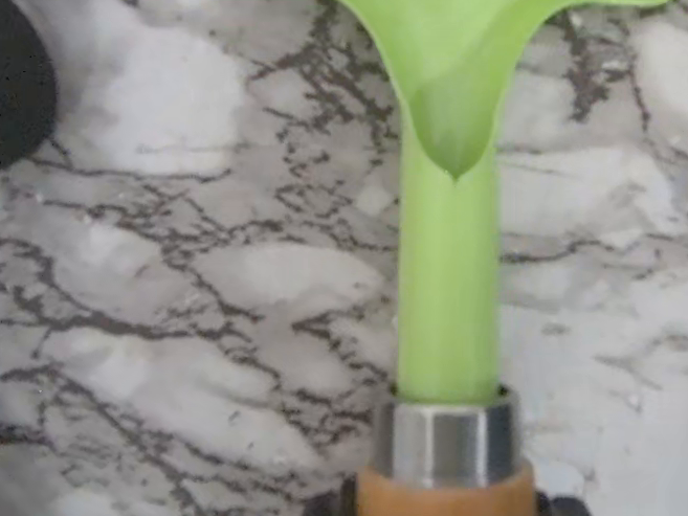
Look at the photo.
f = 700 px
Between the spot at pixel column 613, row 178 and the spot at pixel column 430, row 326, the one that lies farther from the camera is the spot at pixel column 613, row 178.
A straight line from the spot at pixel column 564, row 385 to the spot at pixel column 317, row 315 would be 3.9 cm long.
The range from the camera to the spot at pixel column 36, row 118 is 10.0 cm.
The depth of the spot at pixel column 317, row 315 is 11.1 cm.
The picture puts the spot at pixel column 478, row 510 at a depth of 8.0 cm.
